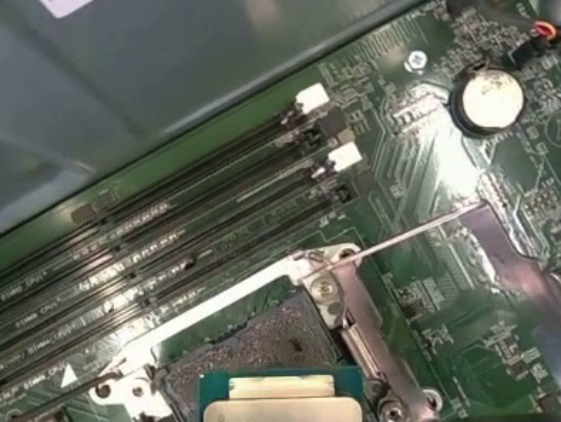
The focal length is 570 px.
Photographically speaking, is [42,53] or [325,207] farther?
[325,207]

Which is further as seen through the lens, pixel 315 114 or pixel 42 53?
pixel 315 114

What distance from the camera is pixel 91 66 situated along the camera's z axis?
113 millimetres

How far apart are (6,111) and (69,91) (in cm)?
1.3

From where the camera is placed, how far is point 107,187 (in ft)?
0.623

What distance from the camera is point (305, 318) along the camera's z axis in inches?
7.29

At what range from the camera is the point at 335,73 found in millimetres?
195

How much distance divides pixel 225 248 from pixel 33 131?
0.256 ft

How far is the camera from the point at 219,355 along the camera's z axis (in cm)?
18.4

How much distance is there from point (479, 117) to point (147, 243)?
117mm

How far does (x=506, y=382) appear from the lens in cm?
19.1

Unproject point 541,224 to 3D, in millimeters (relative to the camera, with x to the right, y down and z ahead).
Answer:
(88, 5, 195)

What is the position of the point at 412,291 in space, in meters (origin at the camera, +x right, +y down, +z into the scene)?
(0.044, 0.027, 0.192)

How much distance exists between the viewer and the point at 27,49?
93 mm

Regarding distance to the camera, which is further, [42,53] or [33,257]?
[33,257]

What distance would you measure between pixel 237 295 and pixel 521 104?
0.113 m

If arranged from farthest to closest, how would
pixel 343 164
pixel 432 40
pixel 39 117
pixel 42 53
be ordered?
pixel 432 40, pixel 343 164, pixel 39 117, pixel 42 53

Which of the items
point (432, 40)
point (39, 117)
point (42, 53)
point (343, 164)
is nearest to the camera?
point (42, 53)

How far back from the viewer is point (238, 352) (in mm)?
184

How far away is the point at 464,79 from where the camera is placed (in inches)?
7.56

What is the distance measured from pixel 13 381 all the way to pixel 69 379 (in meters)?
0.018

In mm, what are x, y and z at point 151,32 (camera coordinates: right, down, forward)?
(-26, -36, 113)

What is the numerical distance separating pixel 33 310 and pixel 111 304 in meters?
0.027
